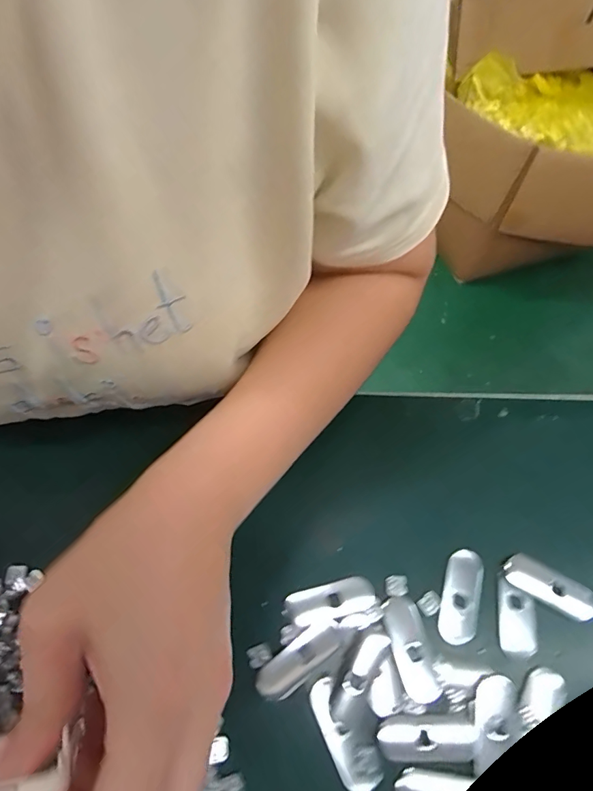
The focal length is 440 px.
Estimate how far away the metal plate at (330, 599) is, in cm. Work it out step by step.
Opposite edges: (283, 615), (373, 590)
True size ≈ 5.4 cm
Size in pixels = √((373 − 283)² + (615 − 590)²) = 93 px
Depth = focal length × true size ÷ size in pixels = 440 × 5.4 ÷ 93 = 25.5 cm
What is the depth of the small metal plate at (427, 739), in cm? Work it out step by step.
Opposite edges: (377, 739), (477, 739)
True size ≈ 5.1 cm
Size in pixels = 477 − 377 = 100 px
Depth = focal length × true size ÷ size in pixels = 440 × 5.1 ÷ 100 = 22.4 cm
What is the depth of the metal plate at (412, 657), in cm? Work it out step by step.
Opposite edges: (395, 596), (426, 705)
True size ≈ 6.2 cm
Size in pixels = √((426 − 395)² + (705 − 596)²) = 113 px
Depth = focal length × true size ÷ size in pixels = 440 × 6.2 ÷ 113 = 24.1 cm
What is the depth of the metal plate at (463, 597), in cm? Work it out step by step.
Opposite edges: (466, 549), (453, 646)
True size ≈ 5.7 cm
Size in pixels = √((466 − 453)² + (646 − 549)²) = 98 px
Depth = focal length × true size ÷ size in pixels = 440 × 5.7 ÷ 98 = 25.6 cm
